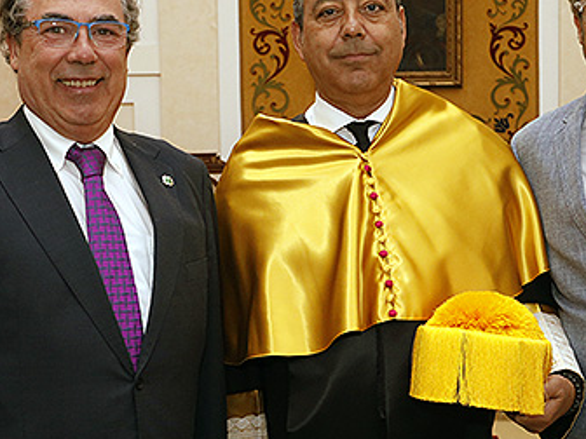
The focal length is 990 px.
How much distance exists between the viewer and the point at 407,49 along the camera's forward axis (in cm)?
767

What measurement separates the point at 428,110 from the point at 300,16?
0.34 metres

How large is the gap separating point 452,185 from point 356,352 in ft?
1.37

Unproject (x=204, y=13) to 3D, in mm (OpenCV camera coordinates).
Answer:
(-670, -1581, 7686)

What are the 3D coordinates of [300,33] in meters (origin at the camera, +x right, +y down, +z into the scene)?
(0.02, -0.41, 2.19)

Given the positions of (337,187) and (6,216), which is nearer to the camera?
(6,216)

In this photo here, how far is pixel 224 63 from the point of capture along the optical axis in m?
7.78

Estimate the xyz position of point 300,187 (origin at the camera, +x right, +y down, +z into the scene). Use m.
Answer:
(0.02, -0.07, 2.08)

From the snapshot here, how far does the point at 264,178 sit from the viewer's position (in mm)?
2105

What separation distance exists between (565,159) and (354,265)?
0.50 m

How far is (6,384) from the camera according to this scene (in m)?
1.67

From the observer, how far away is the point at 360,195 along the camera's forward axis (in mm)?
2069

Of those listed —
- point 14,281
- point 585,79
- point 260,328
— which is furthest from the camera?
point 585,79

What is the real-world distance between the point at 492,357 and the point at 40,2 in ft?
3.33

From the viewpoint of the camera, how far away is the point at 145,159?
1.93 m

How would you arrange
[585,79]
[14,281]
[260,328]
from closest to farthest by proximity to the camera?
1. [14,281]
2. [260,328]
3. [585,79]

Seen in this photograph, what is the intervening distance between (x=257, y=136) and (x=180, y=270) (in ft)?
1.49

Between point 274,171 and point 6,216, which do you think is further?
point 274,171

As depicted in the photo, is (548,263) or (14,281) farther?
(548,263)

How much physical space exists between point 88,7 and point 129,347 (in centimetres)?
61

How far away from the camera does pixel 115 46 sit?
72.5 inches

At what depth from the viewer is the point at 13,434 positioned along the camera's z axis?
1.67 metres

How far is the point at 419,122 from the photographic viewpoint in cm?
215
